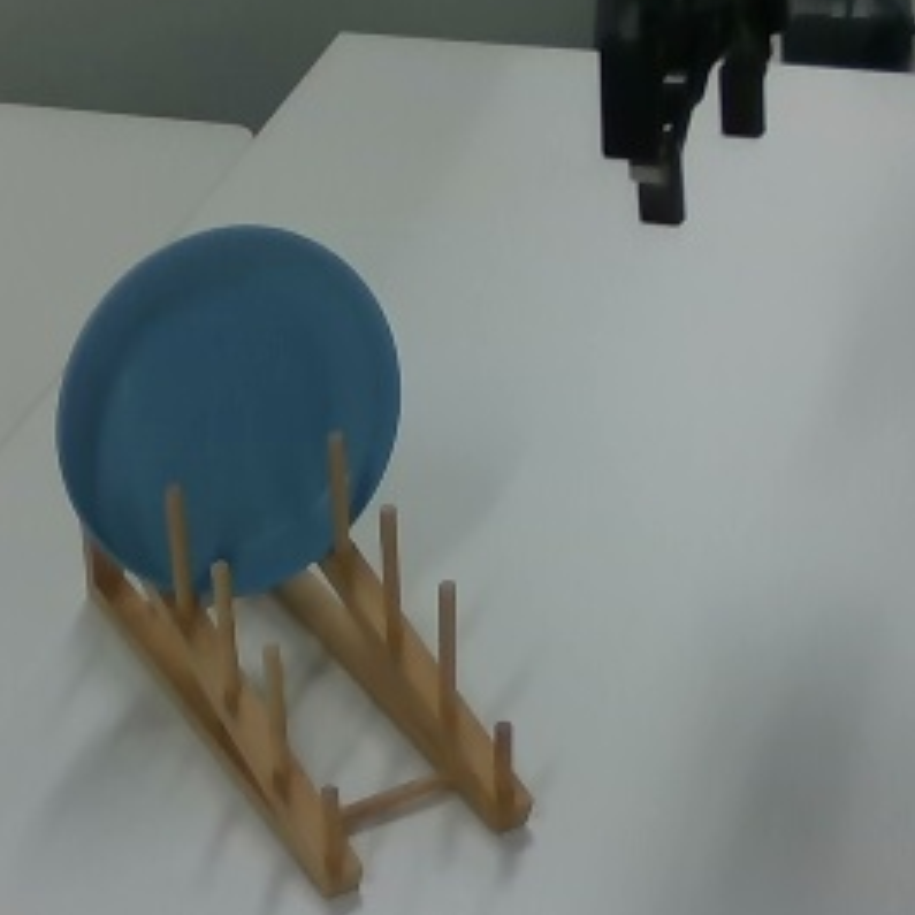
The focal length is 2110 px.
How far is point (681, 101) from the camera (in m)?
0.977
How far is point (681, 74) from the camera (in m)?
0.985
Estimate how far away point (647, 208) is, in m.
1.009
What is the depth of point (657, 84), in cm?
95.3
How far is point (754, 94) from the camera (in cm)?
105.1
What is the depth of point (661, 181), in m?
0.993
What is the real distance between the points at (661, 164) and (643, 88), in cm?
4.8
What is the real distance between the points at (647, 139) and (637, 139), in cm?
1.0
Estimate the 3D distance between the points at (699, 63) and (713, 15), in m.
0.023
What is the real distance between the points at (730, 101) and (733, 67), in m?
0.019
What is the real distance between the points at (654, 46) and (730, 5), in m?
0.073
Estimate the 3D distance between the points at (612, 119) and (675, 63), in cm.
4.2
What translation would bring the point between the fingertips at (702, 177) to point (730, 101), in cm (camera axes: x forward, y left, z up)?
1.6, -1.8, 4.2
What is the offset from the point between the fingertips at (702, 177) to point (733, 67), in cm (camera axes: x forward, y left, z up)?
0.4, -1.7, 5.6
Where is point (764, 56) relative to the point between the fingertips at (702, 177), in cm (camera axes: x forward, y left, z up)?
-0.5, -3.0, 5.9
